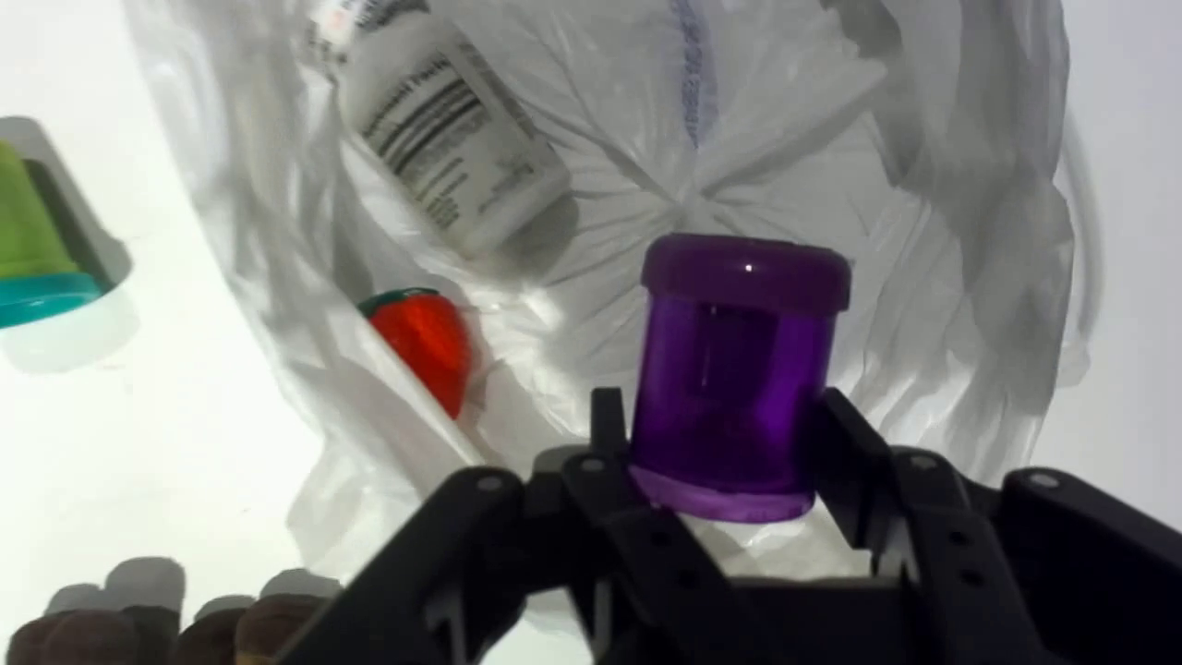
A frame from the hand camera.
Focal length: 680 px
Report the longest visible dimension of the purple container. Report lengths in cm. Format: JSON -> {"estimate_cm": 6}
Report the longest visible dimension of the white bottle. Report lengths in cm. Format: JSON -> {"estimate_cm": 7}
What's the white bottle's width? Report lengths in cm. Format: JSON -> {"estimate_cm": 4}
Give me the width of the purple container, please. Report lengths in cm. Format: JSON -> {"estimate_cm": 4}
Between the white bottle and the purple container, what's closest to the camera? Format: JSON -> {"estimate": "purple container"}
